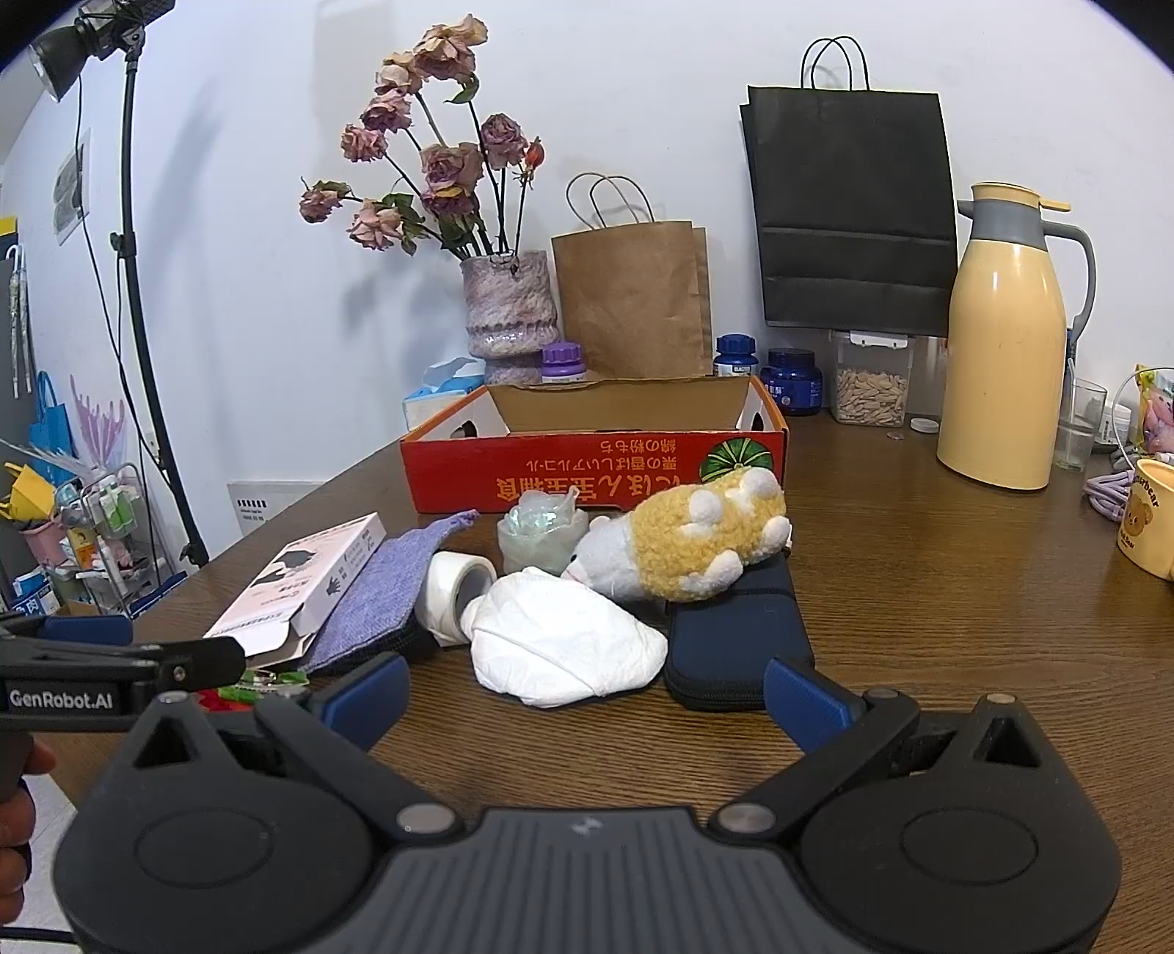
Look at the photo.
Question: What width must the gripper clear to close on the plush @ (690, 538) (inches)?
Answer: 2.2 inches

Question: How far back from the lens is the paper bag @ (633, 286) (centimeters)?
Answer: 67.0 centimeters

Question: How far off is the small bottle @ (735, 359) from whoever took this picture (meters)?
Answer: 0.687 meters

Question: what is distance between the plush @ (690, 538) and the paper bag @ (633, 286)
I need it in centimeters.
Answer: 52.7 centimeters

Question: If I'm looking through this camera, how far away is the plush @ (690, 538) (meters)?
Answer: 0.257 meters

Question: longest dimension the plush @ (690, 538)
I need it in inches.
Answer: 5.1 inches

